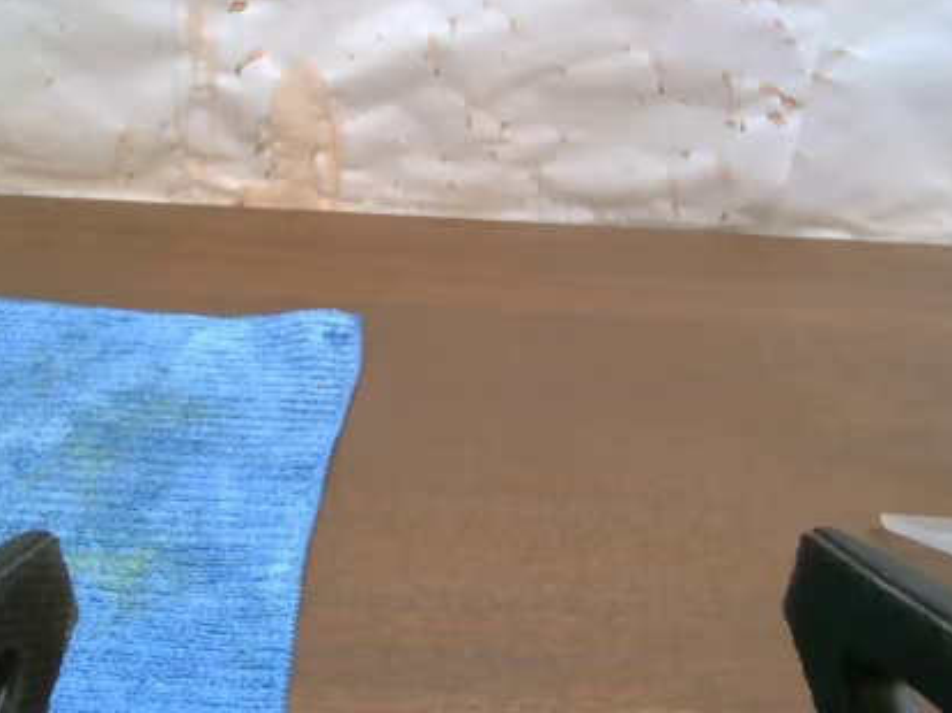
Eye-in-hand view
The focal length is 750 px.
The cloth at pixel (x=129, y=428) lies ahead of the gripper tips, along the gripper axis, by 22.3 cm.
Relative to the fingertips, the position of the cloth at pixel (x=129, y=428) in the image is higher.
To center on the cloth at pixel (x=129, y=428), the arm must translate left.
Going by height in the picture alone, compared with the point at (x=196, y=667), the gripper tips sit higher.
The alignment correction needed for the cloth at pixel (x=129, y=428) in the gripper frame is 15.6 cm to the left and 14.8 cm down.
